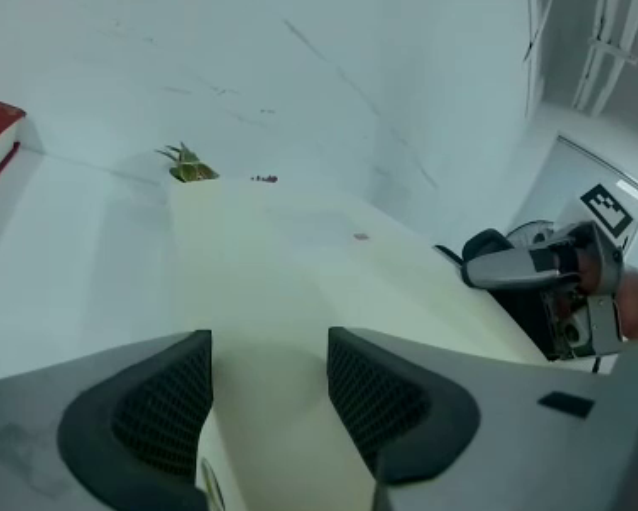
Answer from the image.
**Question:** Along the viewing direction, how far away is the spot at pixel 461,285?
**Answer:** 18.9 centimeters

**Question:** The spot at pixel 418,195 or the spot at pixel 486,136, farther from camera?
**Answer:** the spot at pixel 486,136

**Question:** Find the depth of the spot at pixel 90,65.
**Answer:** 16.0 centimeters

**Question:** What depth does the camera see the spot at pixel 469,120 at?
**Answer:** 88.3 centimeters

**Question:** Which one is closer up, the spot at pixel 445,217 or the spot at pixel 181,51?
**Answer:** the spot at pixel 181,51

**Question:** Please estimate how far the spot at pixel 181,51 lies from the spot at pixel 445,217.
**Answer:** 150.7 centimeters

